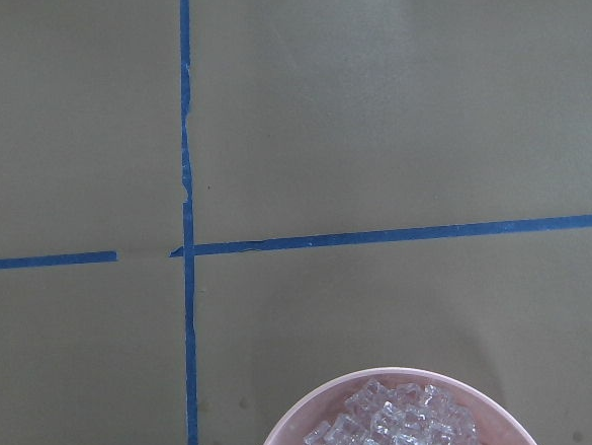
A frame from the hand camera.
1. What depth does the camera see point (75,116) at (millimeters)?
474
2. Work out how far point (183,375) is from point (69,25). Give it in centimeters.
37.2
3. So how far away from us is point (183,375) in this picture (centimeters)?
42.5
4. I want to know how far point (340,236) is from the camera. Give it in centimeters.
41.5
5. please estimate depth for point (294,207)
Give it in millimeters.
425
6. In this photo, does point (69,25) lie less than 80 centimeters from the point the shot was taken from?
yes
